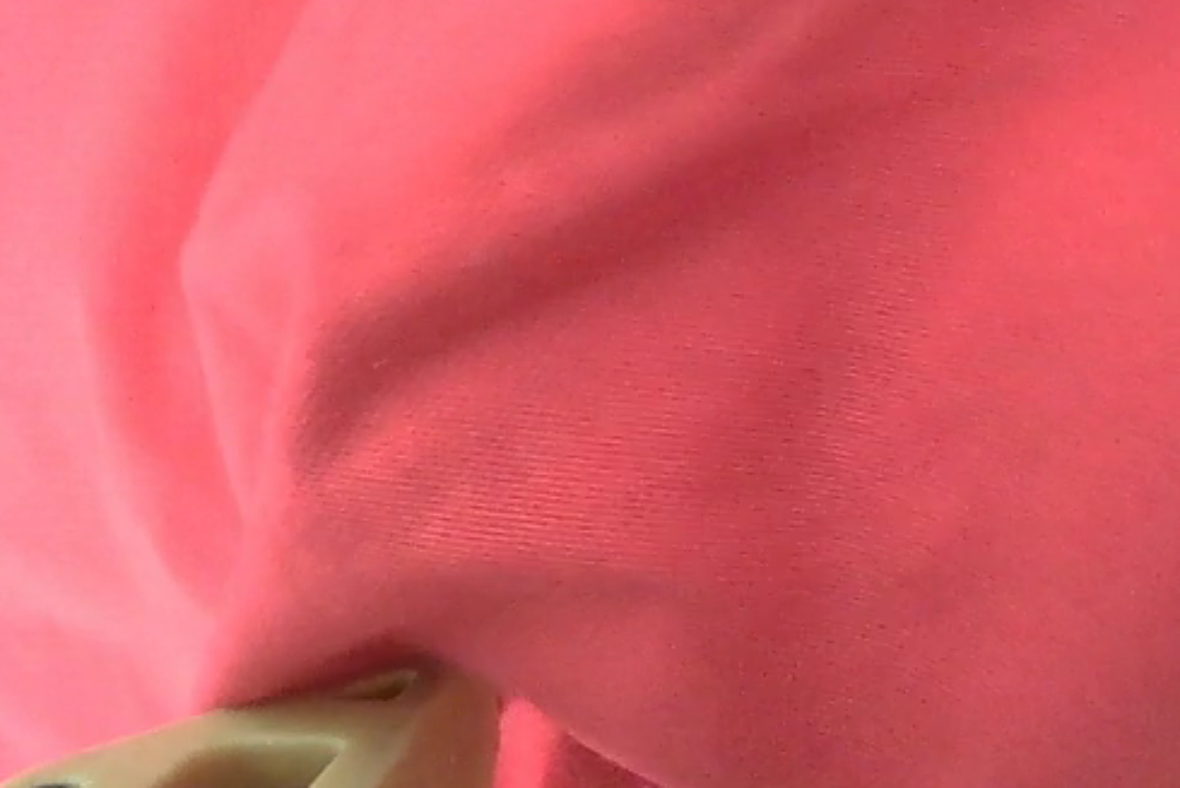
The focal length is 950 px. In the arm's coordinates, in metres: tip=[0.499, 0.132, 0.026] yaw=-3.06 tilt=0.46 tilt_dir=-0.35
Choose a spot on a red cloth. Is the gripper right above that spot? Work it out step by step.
Red cloth: pixel (687, 254)
Where the gripper would land: (740, 685)
Gap right in the picture ≈ 0.003 m
Gap up in the picture ≈ 0.046 m
Picture right, in the arm's axes = (cos(yaw), sin(yaw)) = (cos(-3.06), sin(-3.06)) = (-0.997, -0.082)
Picture up, in the arm's axes = (-sin(yaw), cos(yaw)) = (0.082, -0.997)
Move = gap right · picture right + gap up · picture up = 0.003 · (-0.997, -0.082) + 0.046 · (0.082, -0.997) = (0.001, -0.046) m
New position = tip + move = (0.499, 0.132) + (0.001, -0.046) = (0.500, 0.086) m
Distance to move = √(0.001² + (-0.046)²) = 0.046 m
Lined up (within 0.02 m)? 0.046 ≥ 0.02, so no
